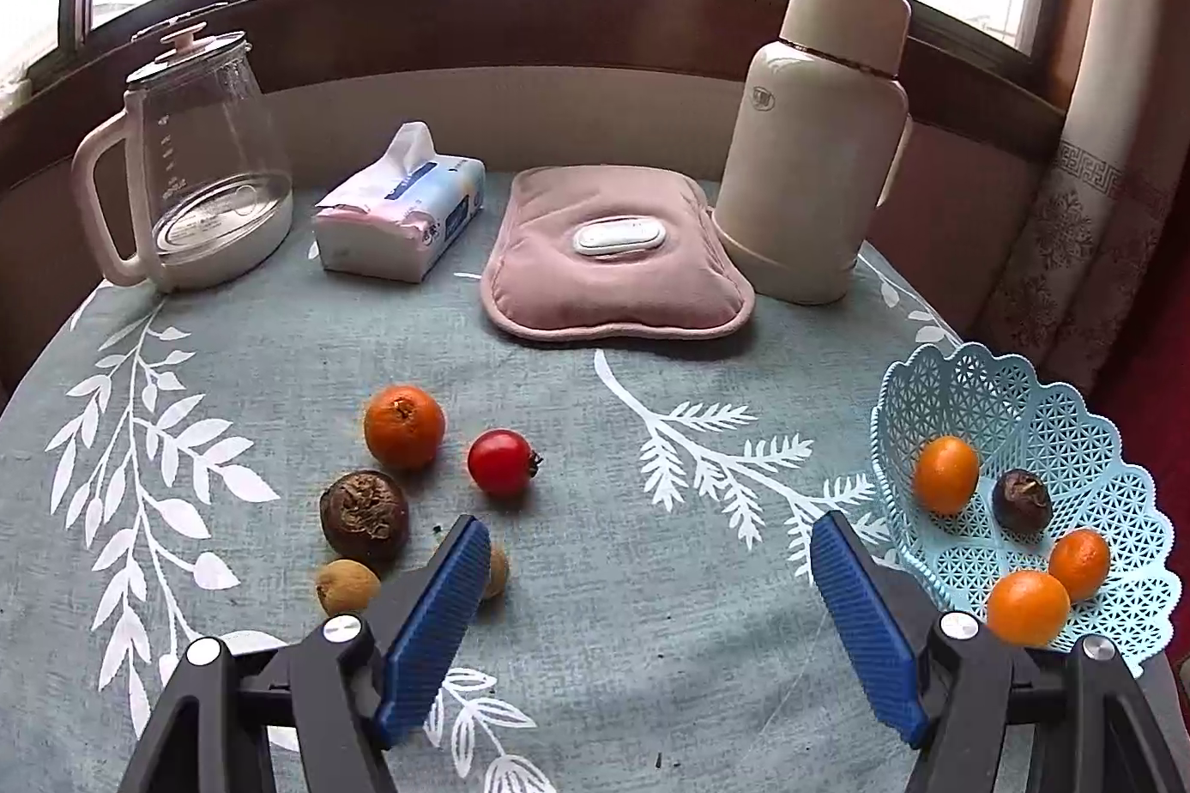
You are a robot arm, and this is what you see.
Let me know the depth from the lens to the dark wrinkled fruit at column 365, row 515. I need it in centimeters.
18.6 cm
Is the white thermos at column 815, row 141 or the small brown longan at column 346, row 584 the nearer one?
the small brown longan
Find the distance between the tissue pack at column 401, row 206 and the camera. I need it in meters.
0.319 m
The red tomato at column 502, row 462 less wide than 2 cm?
no
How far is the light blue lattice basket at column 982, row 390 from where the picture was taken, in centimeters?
28.2 cm
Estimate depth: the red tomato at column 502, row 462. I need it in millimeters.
218 mm
